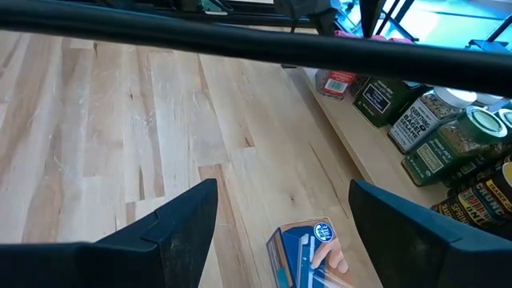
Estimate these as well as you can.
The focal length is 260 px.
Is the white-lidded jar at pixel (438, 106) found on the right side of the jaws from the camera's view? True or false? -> True
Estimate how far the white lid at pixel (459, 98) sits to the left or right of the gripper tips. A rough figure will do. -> Right 0.22 metres
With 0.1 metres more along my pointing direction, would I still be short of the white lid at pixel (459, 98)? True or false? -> True
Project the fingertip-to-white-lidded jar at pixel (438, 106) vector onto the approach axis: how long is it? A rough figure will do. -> 0.22 metres
